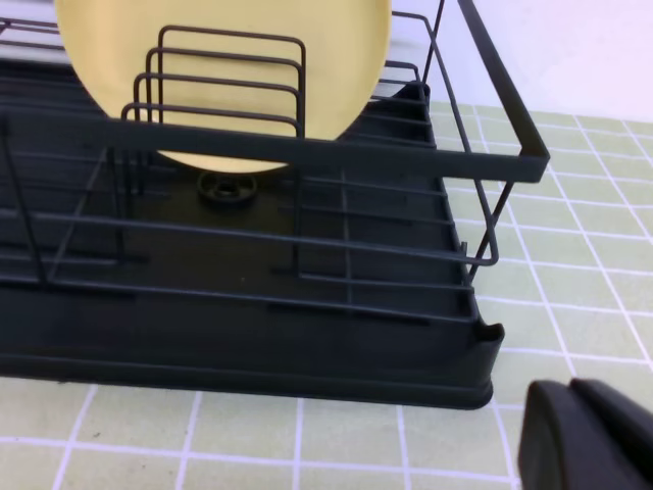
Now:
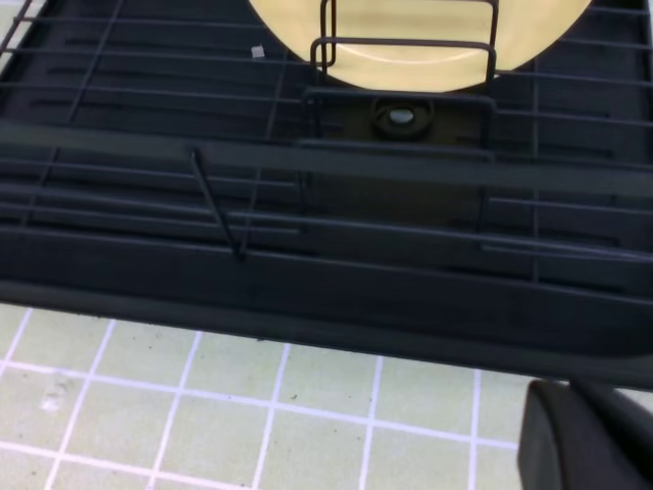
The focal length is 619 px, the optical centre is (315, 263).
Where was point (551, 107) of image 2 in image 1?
[358, 189]
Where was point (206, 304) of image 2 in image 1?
[1, 345]
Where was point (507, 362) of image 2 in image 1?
[328, 388]
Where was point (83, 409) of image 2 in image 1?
out of view
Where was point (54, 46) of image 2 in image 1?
out of view
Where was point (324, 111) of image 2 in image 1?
[151, 184]
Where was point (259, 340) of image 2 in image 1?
[61, 382]
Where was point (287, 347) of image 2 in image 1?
[93, 388]
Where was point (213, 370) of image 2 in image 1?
[1, 412]
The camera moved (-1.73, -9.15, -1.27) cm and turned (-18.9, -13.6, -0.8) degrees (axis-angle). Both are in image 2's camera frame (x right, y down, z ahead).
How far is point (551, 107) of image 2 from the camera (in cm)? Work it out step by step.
Same point in image 1: (358, 189)
Lens distortion: small
Without the rotation = (358, 189) rotated by (18.9, 13.6, 0.8) degrees = (528, -44)
Disparity in y = -44 - 107 = -151 px
Pixels from centre = -44 - 263 = -307 px
Depth = (focal length * move down - pixels from centre * move ahead) / disparity = (619 * (-9.15) - (-307) * (-1.27)) / (-151) = (-5663.85 - 389.89) / (-151) = -6053.74 / (-151) = 40.1 cm
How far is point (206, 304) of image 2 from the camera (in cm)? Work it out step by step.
Same point in image 1: (1, 345)
Lens distortion: small
Without the rotation = (1, 345) rotated by (18.9, 13.6, 0.8) degrees = (168, 136)
Disparity in y = 136 - 304 = -168 px
Pixels from centre = 136 - 263 = -127 px
Depth = (focal length * move down - pixels from centre * move ahead) / disparity = (619 * (-9.15) - (-127) * (-1.27)) / (-168) = (-5663.85 - 161.29) / (-168) = -5825.14 / (-168) = 34.7 cm
